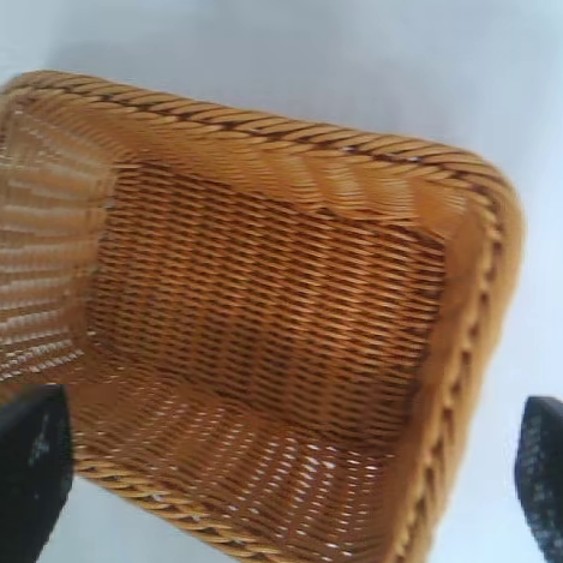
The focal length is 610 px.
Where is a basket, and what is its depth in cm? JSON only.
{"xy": [259, 297], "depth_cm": 35.0}
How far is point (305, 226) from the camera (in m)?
0.342
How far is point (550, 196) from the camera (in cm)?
30.1
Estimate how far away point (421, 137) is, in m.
0.324
